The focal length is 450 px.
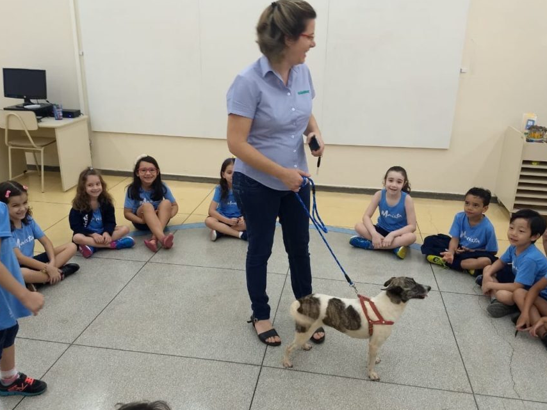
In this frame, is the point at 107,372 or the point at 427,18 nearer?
the point at 107,372

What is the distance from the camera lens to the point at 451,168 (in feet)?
15.4

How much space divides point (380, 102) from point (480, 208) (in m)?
1.83

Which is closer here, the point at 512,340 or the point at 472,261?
the point at 512,340

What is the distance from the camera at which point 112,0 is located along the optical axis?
462cm

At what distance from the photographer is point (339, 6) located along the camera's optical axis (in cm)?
432

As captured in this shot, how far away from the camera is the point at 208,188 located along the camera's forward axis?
5.00 metres

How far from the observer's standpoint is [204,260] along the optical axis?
128 inches

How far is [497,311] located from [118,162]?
4.20 metres

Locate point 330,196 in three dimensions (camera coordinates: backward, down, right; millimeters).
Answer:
(-4839, -88, 612)

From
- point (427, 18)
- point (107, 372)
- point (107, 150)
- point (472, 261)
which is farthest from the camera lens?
point (107, 150)

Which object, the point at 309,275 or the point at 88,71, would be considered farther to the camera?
the point at 88,71

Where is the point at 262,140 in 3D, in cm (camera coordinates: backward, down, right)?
(-197, -28, -5)

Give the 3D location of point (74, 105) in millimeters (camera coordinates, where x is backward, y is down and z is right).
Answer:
(-5074, -1116, -2238)

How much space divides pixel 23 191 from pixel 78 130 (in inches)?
93.6

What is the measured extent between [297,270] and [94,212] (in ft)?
5.93

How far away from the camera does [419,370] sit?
7.11 ft

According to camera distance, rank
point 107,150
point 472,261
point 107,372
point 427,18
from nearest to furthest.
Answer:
point 107,372 < point 472,261 < point 427,18 < point 107,150

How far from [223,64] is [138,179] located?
5.71 feet

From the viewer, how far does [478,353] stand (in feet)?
7.54

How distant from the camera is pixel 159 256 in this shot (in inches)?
129

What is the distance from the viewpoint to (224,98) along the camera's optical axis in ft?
15.6

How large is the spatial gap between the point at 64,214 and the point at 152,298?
187 cm
